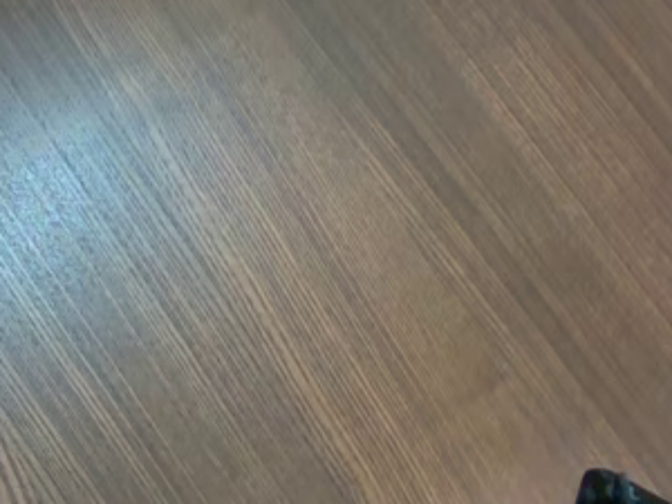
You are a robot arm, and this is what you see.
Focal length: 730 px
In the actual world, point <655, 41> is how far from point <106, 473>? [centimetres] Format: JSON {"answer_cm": 40.4}
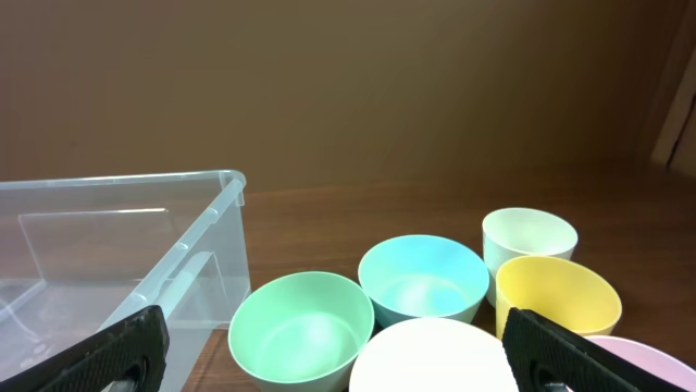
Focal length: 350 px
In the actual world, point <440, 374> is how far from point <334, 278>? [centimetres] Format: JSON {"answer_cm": 12.1}
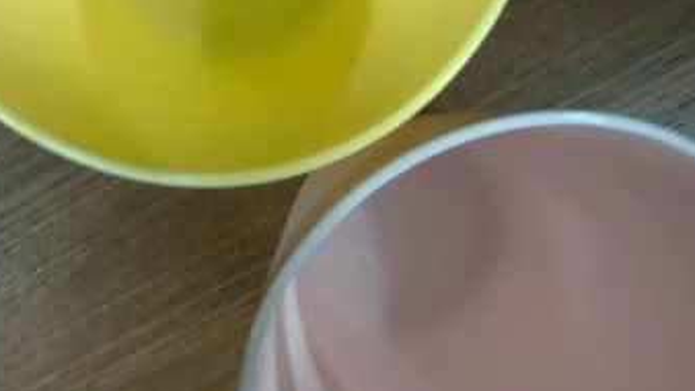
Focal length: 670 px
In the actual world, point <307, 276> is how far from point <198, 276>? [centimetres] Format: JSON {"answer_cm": 2.7}
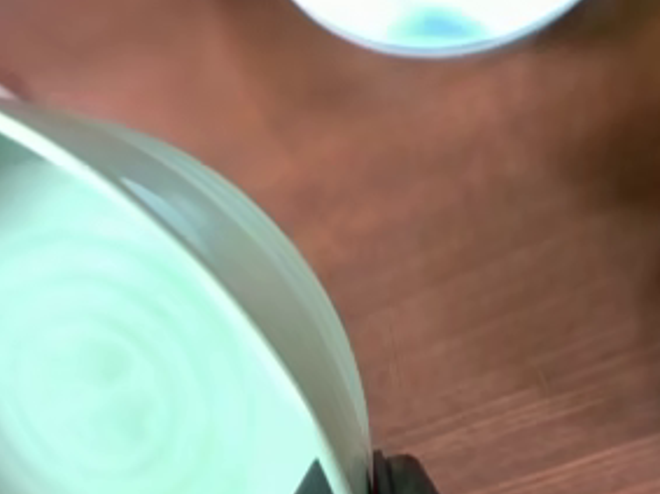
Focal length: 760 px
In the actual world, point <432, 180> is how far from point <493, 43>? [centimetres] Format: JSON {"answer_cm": 4.9}
